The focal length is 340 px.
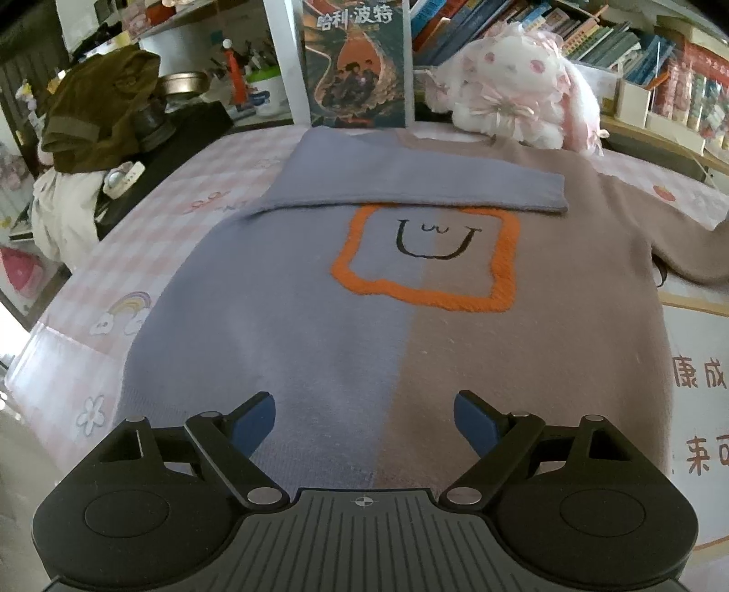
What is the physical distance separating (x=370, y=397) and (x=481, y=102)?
0.390 metres

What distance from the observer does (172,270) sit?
29.0 cm

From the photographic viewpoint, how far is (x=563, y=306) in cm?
19.8

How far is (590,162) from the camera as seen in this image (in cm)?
33.9

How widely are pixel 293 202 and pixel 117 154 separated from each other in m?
0.406

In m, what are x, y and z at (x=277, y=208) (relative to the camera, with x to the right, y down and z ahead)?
(-0.086, -0.103, 0.312)

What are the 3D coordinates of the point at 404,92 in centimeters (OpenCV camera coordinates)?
(5.1, -29.7, 38.4)

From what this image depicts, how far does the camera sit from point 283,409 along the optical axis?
176mm

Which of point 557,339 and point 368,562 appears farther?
point 557,339

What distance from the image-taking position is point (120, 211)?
40.4cm

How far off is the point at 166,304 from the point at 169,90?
0.579 metres

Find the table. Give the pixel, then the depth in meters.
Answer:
(205, 191), 0.392 meters

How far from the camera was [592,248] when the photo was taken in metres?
0.228

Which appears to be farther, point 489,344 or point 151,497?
point 489,344

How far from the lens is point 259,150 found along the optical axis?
0.457 meters

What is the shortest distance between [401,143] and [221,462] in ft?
1.307

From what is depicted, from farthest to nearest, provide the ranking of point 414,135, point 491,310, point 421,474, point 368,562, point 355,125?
point 355,125, point 414,135, point 491,310, point 421,474, point 368,562

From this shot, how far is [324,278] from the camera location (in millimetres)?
240
